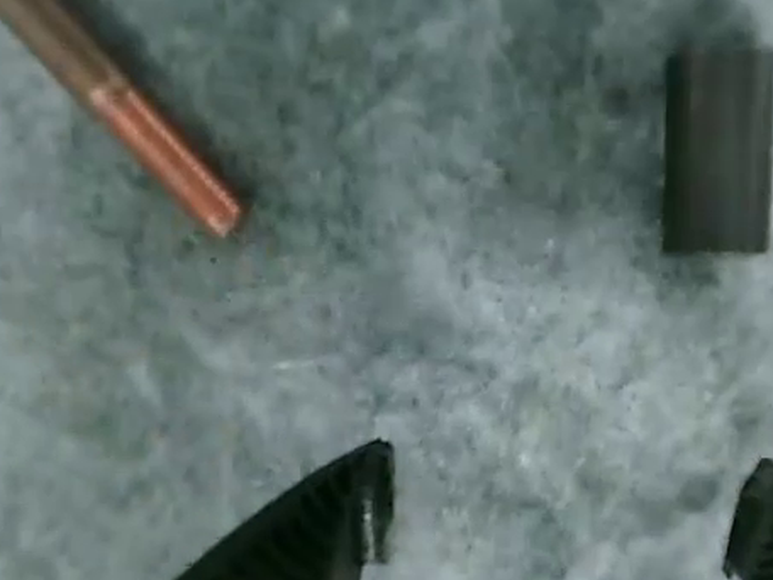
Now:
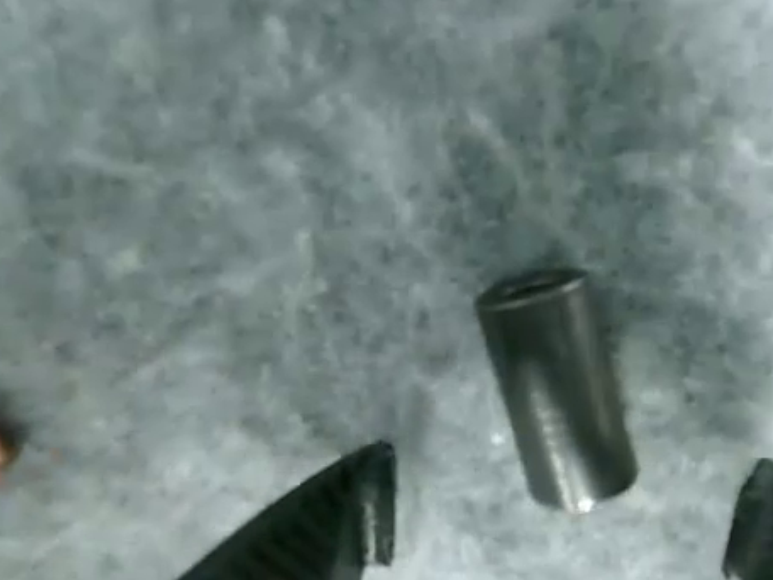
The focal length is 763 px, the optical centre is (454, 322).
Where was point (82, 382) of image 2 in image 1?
[300, 140]
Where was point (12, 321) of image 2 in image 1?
[240, 85]
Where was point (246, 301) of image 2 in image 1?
[441, 54]
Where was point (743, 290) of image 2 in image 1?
out of view
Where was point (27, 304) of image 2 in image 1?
[252, 69]
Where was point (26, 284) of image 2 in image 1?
[250, 50]
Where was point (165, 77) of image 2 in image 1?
out of view
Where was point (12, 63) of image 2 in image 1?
out of view
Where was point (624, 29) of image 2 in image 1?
out of view
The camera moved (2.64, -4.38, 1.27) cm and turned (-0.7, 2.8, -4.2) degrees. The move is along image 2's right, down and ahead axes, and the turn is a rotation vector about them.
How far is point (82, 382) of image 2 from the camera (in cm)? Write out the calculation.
Same point in image 1: (300, 140)
Lens distortion: small
Without the rotation = (300, 140) rotated by (0.7, -2.8, 4.2) degrees = (275, 116)
Disparity in y = 116 − 382 = -266 px
Pixels from centre = 116 − 322 = -206 px
Depth = (focal length × move down − pixels from centre × move ahead) / disparity = (763 × (-4.38) − (-206) × 1.27) / (-266) = (-3341.94 − (-261.62)) / (-266) = -3080.32 / (-266) = 11.6 cm
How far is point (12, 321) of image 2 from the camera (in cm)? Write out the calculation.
Same point in image 1: (240, 85)
Lens distortion: small
Without the rotation = (240, 85) rotated by (0.7, -2.8, 4.2) degrees = (217, 54)
Disparity in y = 54 − 321 = -267 px
Pixels from centre = 54 − 322 = -268 px
Depth = (focal length × move down − pixels from centre × move ahead) / disparity = (763 × (-4.38) − (-268) × 1.27) / (-267) = (-3341.94 − (-340.36)) / (-267) = -3001.58 / (-267) = 11.2 cm
